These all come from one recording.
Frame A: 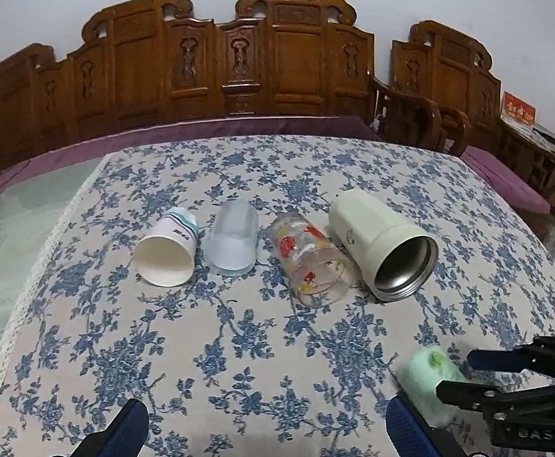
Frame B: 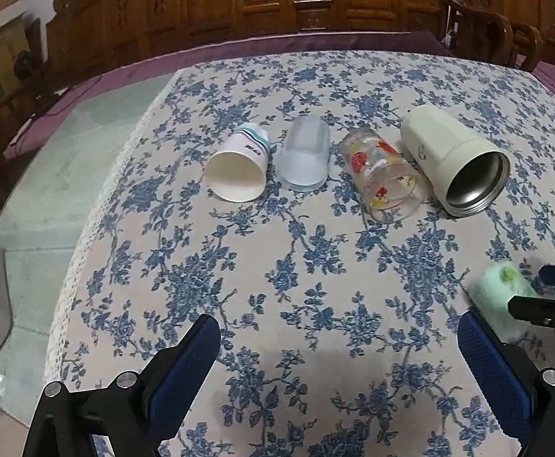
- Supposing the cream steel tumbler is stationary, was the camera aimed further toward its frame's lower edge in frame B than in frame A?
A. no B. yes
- B.
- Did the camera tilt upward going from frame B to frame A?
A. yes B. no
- A.
